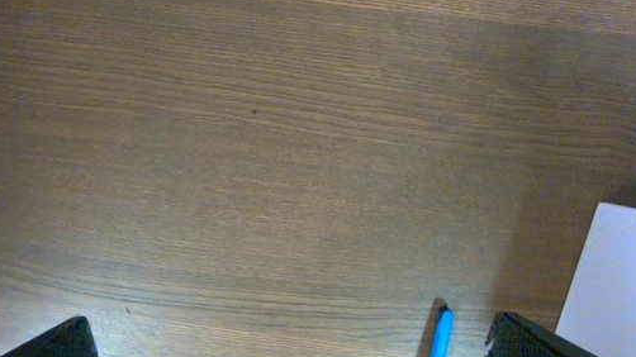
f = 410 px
The actual distance between point 137,58 and point 313,90 is close to 14.7 centimeters.
The distance between the lens and point 313,90 is 33.8 centimeters.
The z-distance from the camera to point 553,355 is 7.4 centimeters.
The depth of point 269,274 is 34.9 centimeters.
From where the picture was taken, point 131,219 is about 34.3 centimeters away.
The real-world distance between point 553,355 and point 299,189 is approximately 27.7 centimeters.
